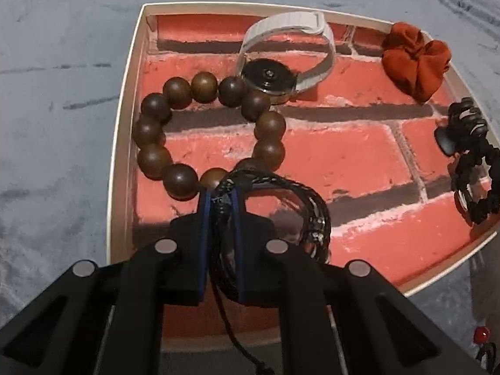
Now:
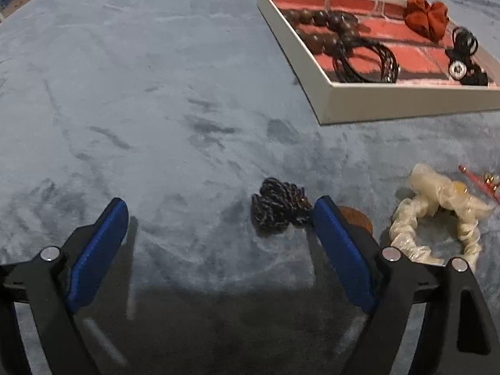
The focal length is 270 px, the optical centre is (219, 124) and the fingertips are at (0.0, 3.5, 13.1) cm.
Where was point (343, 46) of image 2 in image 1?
[229, 185]
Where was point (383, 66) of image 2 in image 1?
[307, 218]
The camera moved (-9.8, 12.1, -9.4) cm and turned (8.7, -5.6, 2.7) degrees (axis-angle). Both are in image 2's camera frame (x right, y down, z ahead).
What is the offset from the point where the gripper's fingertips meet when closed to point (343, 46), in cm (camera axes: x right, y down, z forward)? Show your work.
Match in image 1: (229, 185)
Lens distortion: noticeable, but triangulation still works here
With the camera's turn undone = (229, 185) rotated by (-8.7, 5.6, -2.7) degrees = (261, 230)
Disparity in y = 230 - 46 = 184 px
Pixels from centre = 230 - 124 = 106 px
Depth = (focal length * move down - pixels from centre * move ahead) / disparity = (270 * 12.1 - 106 * (-9.4)) / 184 = (3267 - (-996.4)) / 184 = 4263.4 / 184 = 23.2 cm
Right of the camera: about 11.9 cm
Down from the camera: about -7.5 cm
From the fingertips = (right, down, depth) - fingertips = (11.9, -7.5, 23.2) - (0.0, 3.5, 13.1) = (11.9, -11.0, 10.1) cm
Would closing now pinch that exact spot? no
